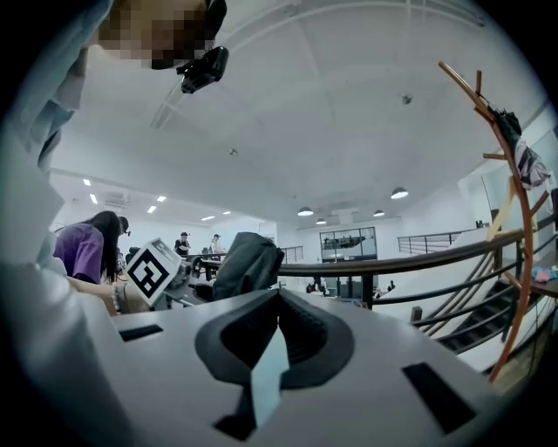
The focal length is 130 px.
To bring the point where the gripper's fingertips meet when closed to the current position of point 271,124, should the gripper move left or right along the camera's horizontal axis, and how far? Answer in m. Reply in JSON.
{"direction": "left", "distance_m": 0.190}

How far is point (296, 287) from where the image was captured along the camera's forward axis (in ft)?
25.857

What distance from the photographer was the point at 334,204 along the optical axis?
6.160 metres

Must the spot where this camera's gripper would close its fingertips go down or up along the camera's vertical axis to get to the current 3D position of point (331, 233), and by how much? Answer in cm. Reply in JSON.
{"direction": "down", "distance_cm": 50.7}

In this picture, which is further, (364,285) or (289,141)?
(289,141)

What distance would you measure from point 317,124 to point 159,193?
3681 millimetres

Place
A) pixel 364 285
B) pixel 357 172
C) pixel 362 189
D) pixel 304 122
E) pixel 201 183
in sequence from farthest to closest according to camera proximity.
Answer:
pixel 362 189 → pixel 357 172 → pixel 201 183 → pixel 304 122 → pixel 364 285

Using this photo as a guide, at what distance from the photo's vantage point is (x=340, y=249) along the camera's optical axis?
661.6 cm

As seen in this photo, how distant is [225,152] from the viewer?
3079 mm

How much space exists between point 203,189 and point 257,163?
1683mm

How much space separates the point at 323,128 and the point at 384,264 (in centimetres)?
312.6

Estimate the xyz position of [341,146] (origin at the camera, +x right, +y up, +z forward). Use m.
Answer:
(1.615, 2.054, 3.044)

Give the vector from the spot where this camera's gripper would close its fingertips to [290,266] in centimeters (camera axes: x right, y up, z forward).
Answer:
(7.6, -24.5, 77.0)

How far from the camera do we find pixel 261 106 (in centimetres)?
203.1

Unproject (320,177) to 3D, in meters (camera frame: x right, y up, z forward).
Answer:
(1.393, 1.602, 4.387)

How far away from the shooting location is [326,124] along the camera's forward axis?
8.038 feet

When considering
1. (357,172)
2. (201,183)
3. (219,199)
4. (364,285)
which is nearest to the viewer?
(364,285)

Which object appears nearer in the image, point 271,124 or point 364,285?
point 364,285

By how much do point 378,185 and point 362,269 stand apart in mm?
5601

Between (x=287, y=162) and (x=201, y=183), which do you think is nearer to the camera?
(x=201, y=183)

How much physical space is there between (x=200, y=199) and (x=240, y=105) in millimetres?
2227

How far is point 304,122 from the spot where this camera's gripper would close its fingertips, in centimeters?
327.5

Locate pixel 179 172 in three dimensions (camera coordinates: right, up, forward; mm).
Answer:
(-2220, 1112, 2359)

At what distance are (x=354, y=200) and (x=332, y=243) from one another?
2508mm

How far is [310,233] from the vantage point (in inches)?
290.19

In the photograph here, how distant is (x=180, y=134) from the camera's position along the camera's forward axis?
7.023 ft

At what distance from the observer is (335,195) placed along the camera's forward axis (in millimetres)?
5543
